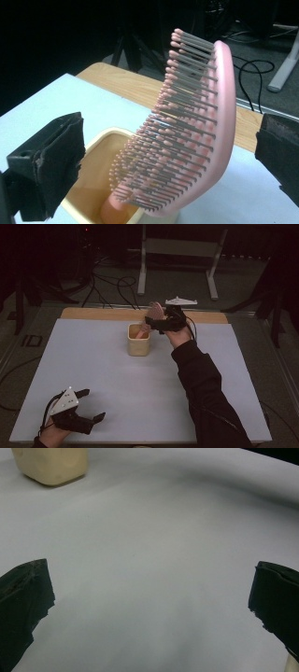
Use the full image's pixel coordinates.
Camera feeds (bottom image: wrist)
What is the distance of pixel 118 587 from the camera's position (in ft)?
0.571

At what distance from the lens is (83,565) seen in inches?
7.27

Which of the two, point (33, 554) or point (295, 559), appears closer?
point (33, 554)

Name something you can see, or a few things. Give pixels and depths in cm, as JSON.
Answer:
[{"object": "cup", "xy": [51, 464], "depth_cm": 24.6}]

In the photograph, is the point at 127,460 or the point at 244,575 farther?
the point at 127,460

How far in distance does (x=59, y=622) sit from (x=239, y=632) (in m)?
0.138

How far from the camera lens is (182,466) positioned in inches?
15.25

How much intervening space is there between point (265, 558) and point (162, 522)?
0.122 metres

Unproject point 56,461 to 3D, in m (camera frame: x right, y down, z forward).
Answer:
(-0.118, -0.126, 0.247)

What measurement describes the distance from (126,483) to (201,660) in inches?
10.31

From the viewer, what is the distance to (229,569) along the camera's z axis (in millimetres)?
213

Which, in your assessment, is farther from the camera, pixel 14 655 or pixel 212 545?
pixel 212 545

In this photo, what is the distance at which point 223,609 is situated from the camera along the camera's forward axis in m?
0.177

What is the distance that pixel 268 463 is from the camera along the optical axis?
1.533 ft

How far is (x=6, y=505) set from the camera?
228 millimetres

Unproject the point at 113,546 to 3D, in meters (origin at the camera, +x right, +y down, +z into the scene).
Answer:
(-0.038, -0.014, 0.209)

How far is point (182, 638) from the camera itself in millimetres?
153

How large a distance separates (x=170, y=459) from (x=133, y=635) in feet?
1.206
